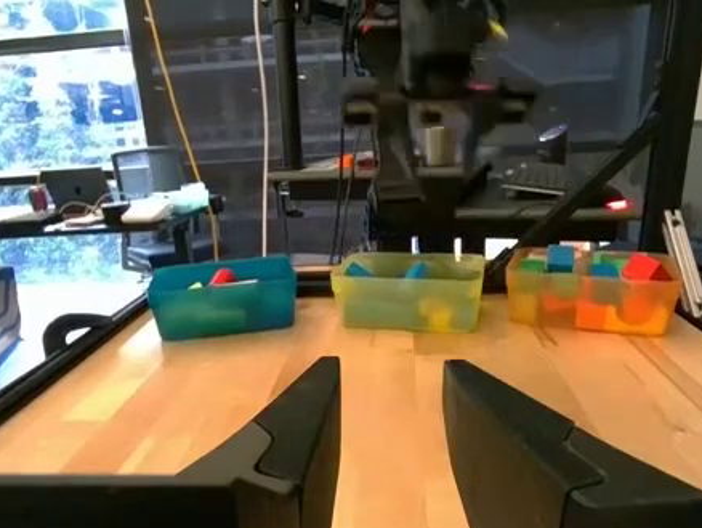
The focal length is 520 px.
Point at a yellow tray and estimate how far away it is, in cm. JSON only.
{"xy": [409, 296], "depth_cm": 62.2}
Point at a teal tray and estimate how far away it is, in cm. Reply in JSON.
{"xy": [221, 300], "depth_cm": 63.8}
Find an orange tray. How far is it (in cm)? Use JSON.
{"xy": [603, 300], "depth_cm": 58.6}
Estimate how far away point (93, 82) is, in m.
3.170
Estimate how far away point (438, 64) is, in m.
0.460
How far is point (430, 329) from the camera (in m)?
0.630
